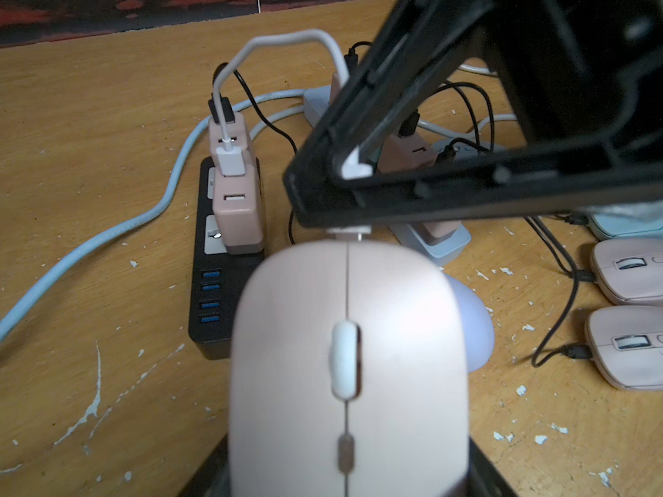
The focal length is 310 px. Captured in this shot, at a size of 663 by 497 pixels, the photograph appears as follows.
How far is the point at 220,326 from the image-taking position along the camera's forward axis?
0.19m

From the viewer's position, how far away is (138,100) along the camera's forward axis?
35.0 cm

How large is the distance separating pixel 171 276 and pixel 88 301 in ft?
0.18

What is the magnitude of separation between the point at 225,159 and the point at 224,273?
0.07 m

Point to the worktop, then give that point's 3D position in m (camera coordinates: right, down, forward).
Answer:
(32, 123), at (-0.296, -0.115, 0.319)

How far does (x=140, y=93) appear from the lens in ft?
1.18

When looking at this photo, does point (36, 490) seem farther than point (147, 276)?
No

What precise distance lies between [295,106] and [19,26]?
0.36 meters

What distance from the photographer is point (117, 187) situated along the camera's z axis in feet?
0.93

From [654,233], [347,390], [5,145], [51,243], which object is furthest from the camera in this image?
[5,145]

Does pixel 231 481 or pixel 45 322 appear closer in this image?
pixel 231 481

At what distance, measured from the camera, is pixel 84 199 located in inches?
10.79

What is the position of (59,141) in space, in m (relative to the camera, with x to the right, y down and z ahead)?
(-0.261, -0.096, 0.308)

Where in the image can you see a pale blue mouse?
(647, 219)

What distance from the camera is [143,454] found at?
0.18 metres

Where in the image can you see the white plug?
[348,229]

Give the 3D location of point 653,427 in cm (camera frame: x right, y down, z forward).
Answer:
(22.6, 11.8, 20.6)

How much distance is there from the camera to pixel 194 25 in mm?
444

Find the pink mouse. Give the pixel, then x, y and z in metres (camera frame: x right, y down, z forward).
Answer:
(346, 361), at (0.003, 0.023, 0.065)

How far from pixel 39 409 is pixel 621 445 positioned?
374 millimetres

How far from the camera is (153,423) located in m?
0.19
